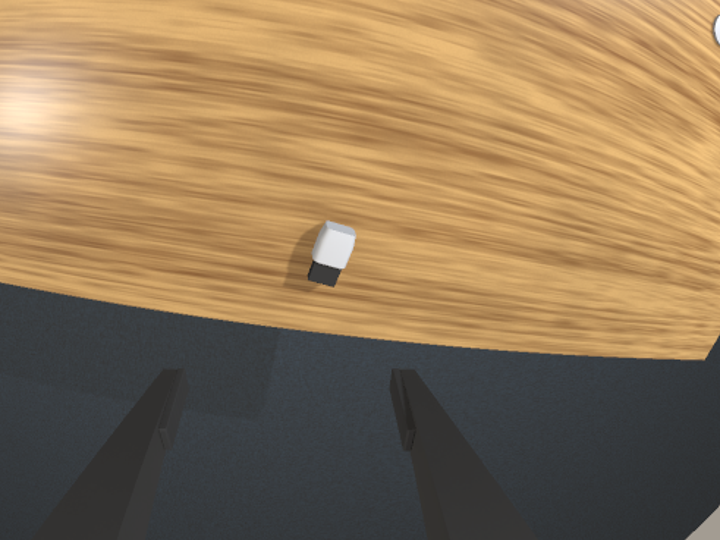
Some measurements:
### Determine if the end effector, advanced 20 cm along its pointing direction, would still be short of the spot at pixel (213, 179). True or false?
false

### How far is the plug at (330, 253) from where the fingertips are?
8 cm

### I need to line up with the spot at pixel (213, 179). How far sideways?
left: 4 cm

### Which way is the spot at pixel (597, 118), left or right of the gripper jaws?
right

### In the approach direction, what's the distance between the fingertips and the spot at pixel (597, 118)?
10 cm

